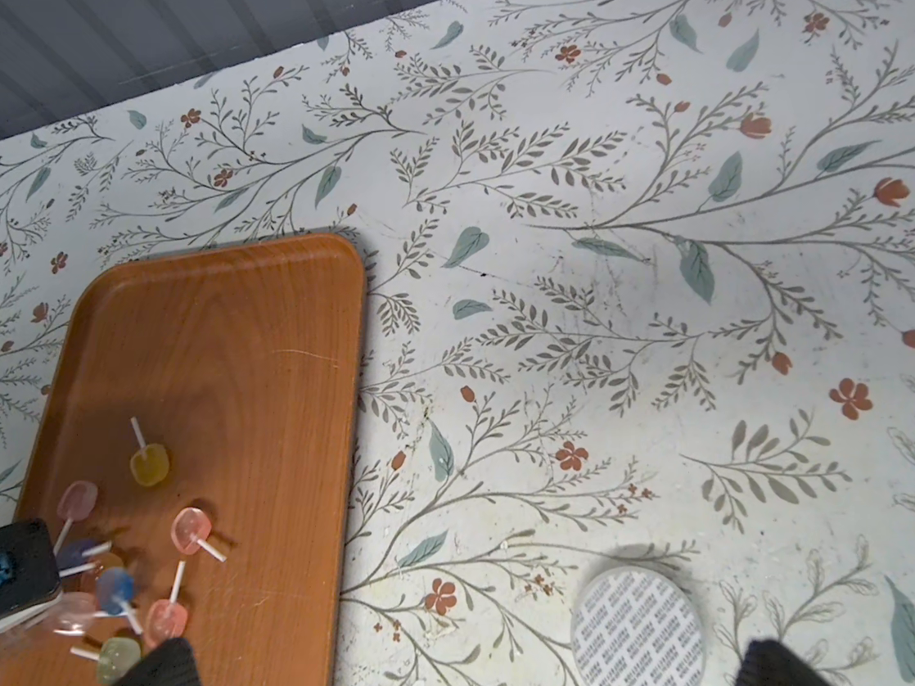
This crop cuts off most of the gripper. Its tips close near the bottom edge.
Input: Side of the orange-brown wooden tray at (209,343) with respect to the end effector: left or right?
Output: left
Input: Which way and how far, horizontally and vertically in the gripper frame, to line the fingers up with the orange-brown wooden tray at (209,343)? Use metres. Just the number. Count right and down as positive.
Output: -0.172, 0.059
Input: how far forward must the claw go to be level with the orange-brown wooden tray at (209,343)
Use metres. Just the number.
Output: 0.253
